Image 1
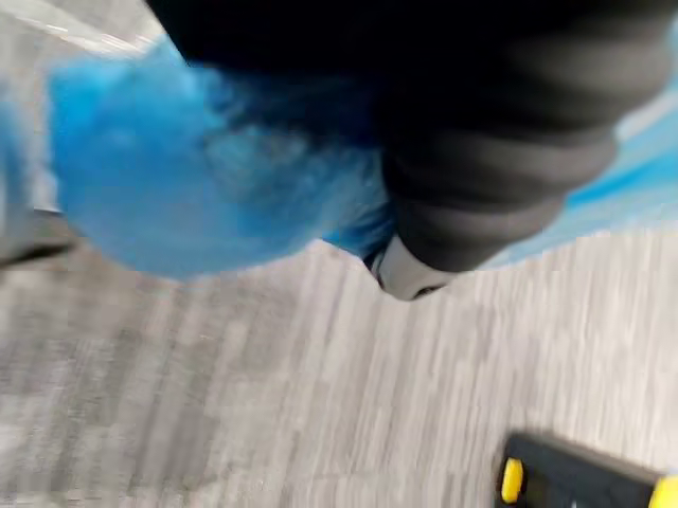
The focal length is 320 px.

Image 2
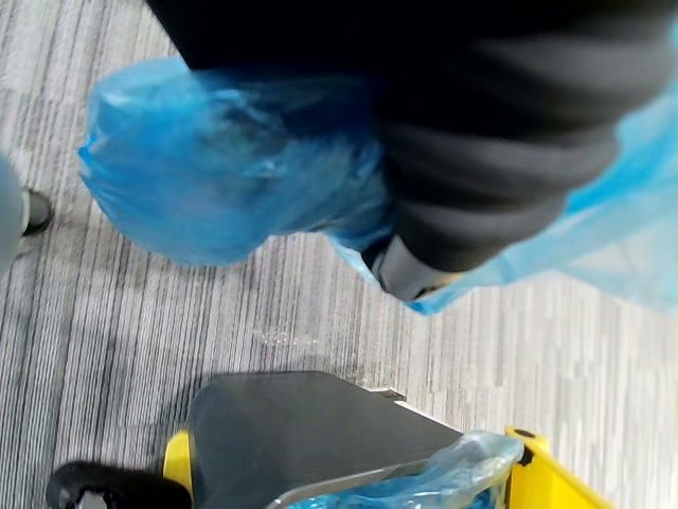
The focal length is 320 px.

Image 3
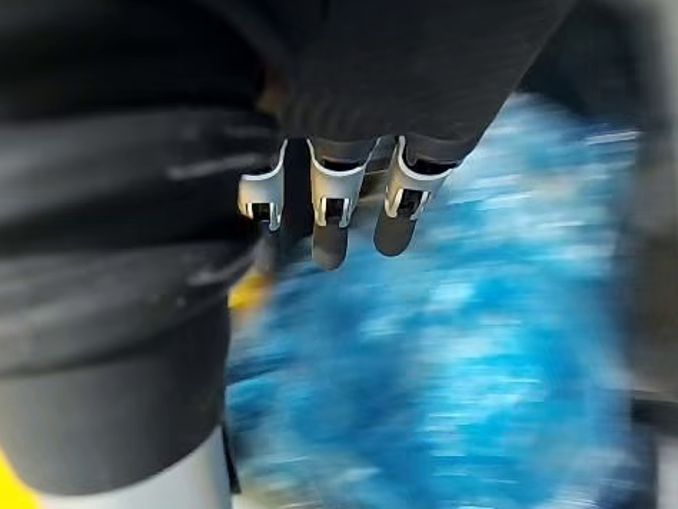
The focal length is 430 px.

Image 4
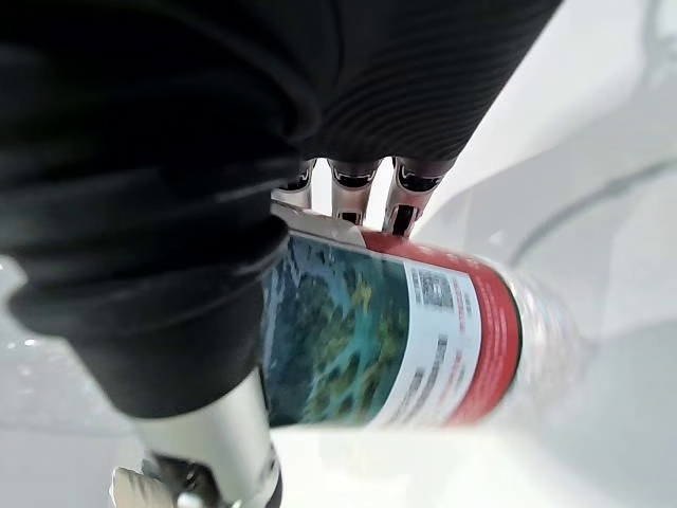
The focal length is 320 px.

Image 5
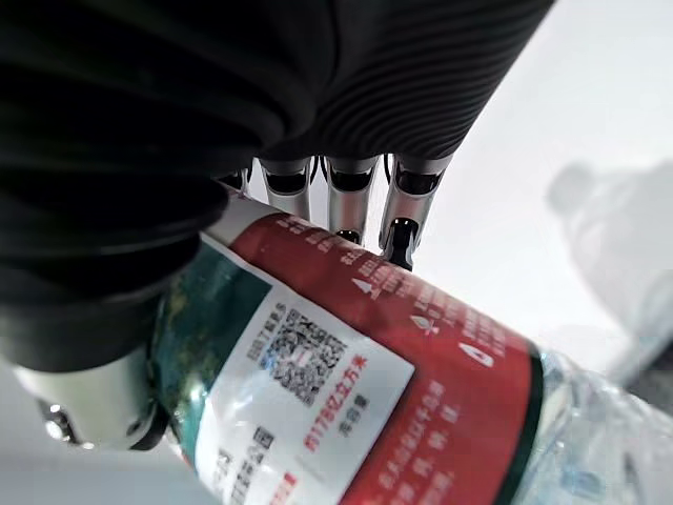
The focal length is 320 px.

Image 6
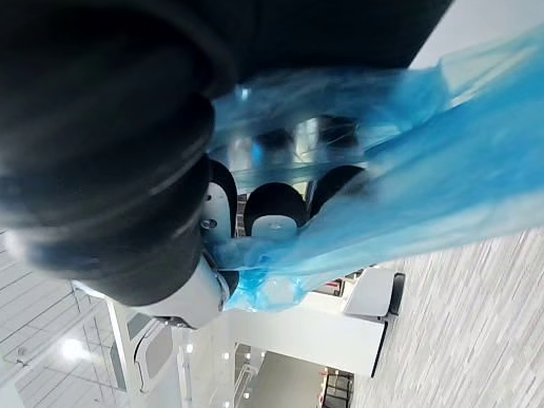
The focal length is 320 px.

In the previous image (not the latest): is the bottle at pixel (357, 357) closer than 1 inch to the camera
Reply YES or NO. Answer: NO
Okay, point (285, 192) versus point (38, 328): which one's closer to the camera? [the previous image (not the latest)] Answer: Point (38, 328)
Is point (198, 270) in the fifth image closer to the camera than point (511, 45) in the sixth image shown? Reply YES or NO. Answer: YES
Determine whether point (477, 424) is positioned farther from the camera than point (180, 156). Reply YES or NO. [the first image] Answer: YES
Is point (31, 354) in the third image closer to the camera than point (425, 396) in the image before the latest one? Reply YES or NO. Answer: YES
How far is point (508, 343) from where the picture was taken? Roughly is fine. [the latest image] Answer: Roughly 60 inches
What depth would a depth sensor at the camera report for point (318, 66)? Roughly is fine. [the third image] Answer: Roughly 3 inches
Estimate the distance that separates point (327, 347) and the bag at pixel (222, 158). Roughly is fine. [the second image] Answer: Roughly 23 inches
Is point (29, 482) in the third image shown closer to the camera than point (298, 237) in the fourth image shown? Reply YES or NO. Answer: YES
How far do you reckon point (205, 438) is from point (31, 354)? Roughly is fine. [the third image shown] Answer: Roughly 1 inch
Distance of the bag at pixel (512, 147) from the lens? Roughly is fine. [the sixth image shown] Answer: Roughly 4 inches
